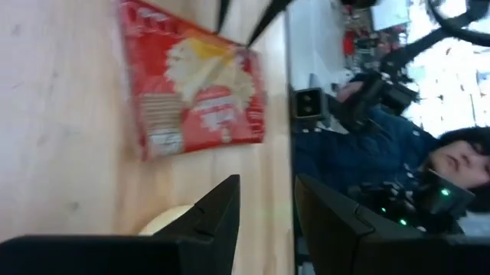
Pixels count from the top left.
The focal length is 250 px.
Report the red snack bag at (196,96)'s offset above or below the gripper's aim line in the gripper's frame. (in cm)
It's 2.3 cm up.
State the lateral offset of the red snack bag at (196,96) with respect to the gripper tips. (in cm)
Best guess: 4.7 cm left.
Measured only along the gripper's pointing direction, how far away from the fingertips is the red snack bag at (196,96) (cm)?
Approximately 8.5 cm.
